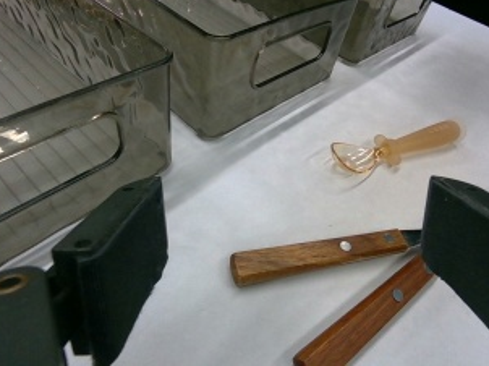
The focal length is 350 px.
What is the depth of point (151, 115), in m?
0.18
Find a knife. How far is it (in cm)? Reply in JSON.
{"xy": [261, 264], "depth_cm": 17.5}
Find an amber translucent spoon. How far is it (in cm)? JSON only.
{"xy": [358, 159], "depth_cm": 25.6}
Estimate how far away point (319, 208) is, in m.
0.22
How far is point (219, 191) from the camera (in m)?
0.21
